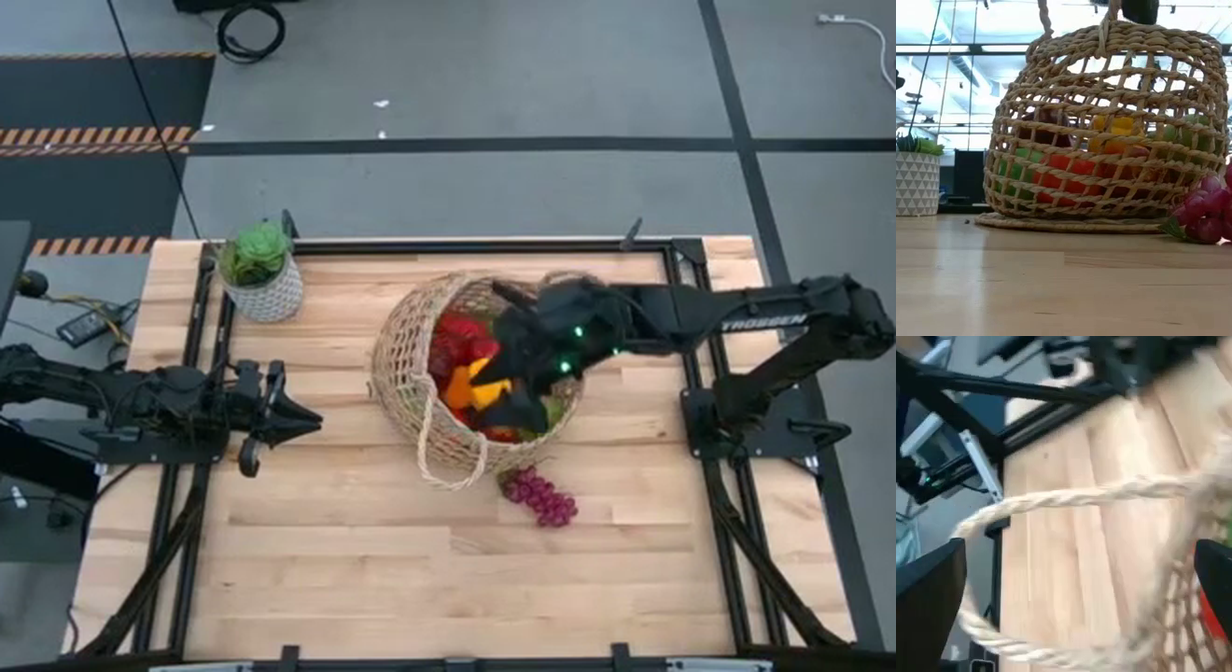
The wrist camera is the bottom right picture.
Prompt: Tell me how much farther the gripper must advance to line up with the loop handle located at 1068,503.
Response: Approx. 7 cm.

